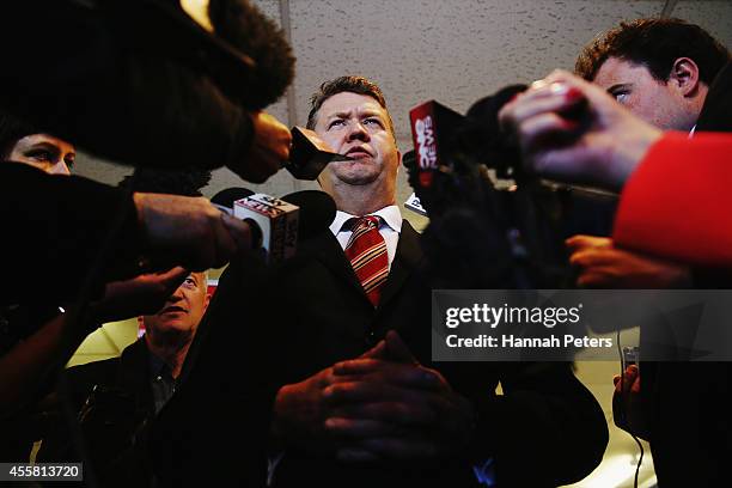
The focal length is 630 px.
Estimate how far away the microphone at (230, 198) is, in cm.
115.8
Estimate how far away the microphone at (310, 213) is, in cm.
120.5
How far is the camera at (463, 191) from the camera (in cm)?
74.4
